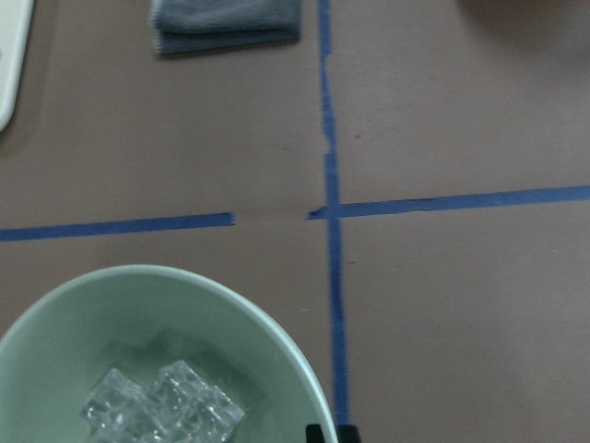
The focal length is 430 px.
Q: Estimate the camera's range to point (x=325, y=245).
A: around 30.4 cm
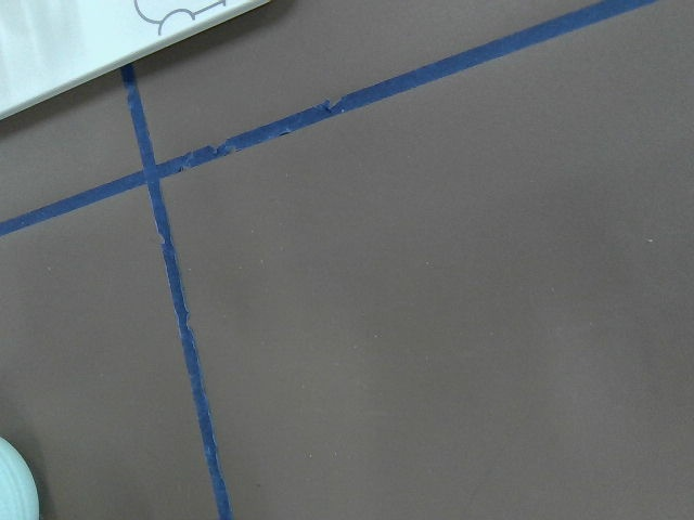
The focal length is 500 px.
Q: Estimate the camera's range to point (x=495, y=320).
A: around 27.9 cm
